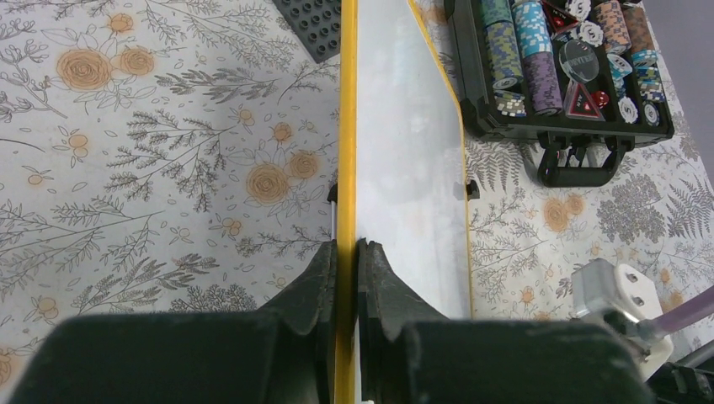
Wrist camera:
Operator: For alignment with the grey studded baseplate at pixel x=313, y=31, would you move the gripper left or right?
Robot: left
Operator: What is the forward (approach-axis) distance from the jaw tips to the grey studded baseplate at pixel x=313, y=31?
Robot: about 31.1 cm
